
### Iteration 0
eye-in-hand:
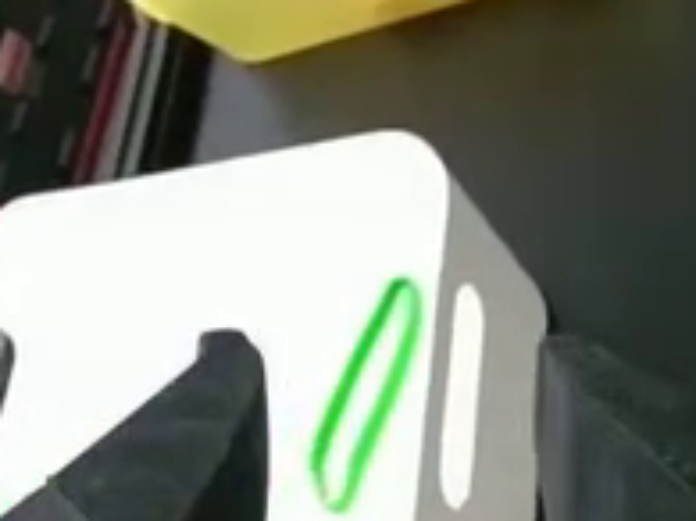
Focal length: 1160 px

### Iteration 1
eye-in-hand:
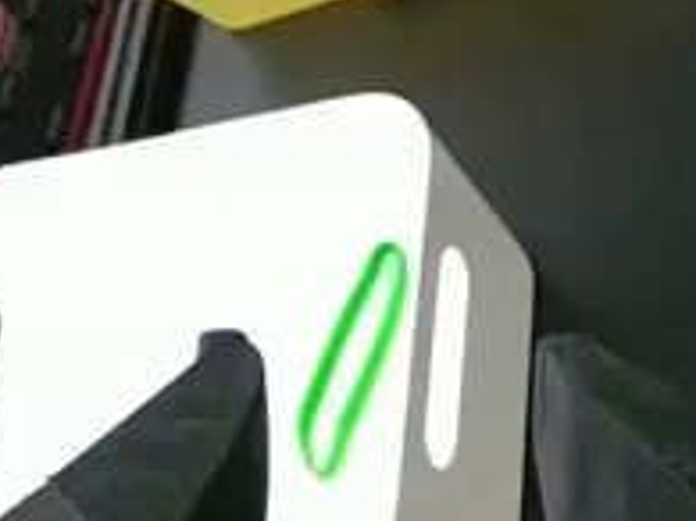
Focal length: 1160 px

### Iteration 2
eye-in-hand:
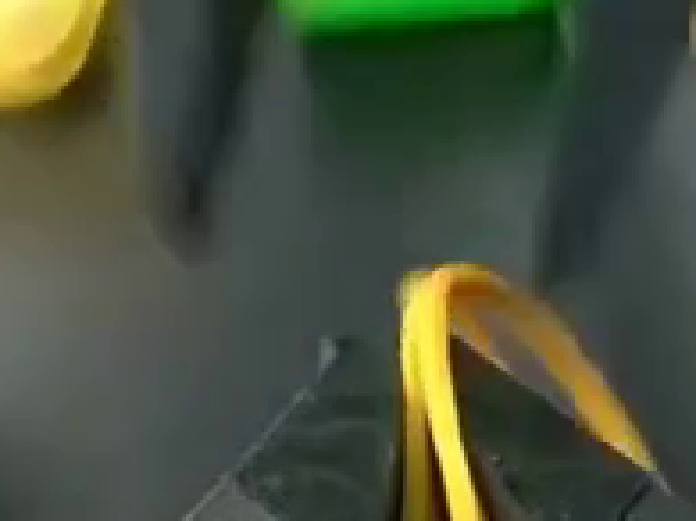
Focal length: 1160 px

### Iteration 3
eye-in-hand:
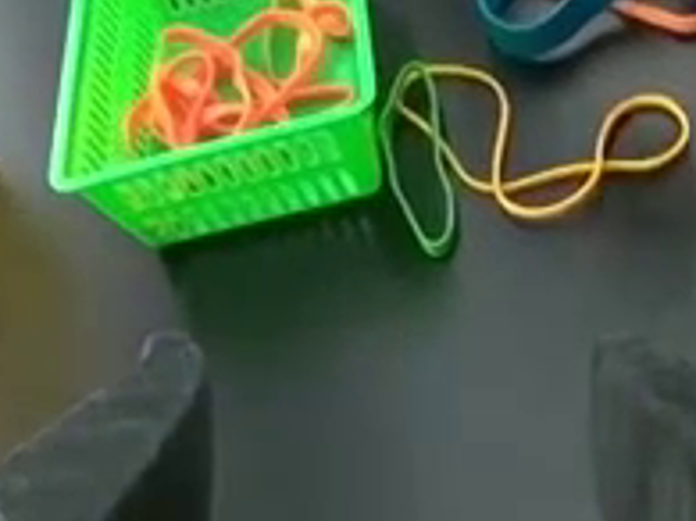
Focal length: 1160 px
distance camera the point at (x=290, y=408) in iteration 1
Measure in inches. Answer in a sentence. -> From where the picture was taken, the point at (x=290, y=408) in iteration 1 is about 15.3 inches away.
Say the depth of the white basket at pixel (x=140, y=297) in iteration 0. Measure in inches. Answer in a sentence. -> The scene depth at the white basket at pixel (x=140, y=297) in iteration 0 is 16.8 inches.
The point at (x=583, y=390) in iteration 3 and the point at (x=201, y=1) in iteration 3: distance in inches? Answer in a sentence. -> The distance from the point at (x=583, y=390) in iteration 3 to the point at (x=201, y=1) in iteration 3 is 9.6 inches.
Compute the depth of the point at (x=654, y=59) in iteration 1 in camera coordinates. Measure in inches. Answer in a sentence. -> The camera's distance to the point at (x=654, y=59) in iteration 1 comes out to 14.6 inches.
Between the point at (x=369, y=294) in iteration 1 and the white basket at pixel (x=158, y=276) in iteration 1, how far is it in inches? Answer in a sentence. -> The 3D distance between the white basket at pixel (x=158, y=276) in iteration 1 and the point at (x=369, y=294) in iteration 1 comes to 3.5 inches.
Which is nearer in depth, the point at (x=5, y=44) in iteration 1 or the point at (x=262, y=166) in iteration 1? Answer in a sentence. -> Weighing the point at (x=5, y=44) in iteration 1 against the point at (x=262, y=166) in iteration 1 for camera distance, the nearer is the point at (x=262, y=166) in iteration 1.
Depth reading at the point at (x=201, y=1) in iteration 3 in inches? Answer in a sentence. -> In camera coordinates, the point at (x=201, y=1) in iteration 3 has a depth of 19.2 inches.
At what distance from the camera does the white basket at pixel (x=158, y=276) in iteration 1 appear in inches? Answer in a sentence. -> The distance from the camera to the white basket at pixel (x=158, y=276) in iteration 1 is 17.1 inches.
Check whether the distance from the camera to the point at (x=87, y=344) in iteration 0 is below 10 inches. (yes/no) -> No.
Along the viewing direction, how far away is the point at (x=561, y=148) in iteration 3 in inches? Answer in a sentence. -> The point at (x=561, y=148) in iteration 3 appears at a camera distance of 15.7 inches.
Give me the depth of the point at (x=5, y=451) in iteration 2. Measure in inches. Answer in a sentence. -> The point at (x=5, y=451) in iteration 2 is at a depth of 13.1 inches.
